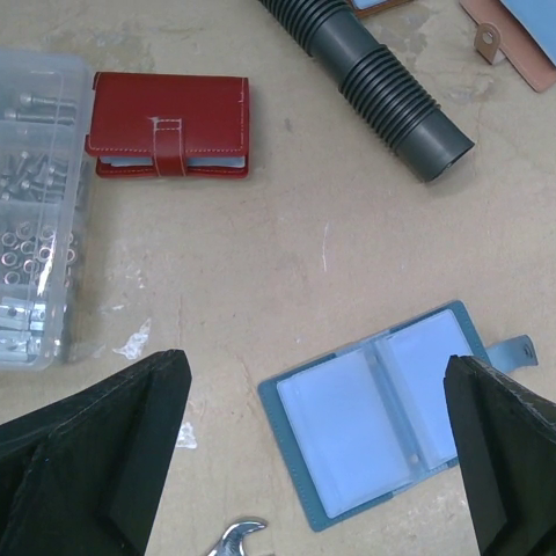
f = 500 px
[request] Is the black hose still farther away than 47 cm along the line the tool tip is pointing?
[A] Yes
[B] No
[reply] B
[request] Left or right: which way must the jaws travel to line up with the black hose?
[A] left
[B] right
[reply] B
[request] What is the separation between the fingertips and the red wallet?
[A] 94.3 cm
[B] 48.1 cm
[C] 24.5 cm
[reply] C
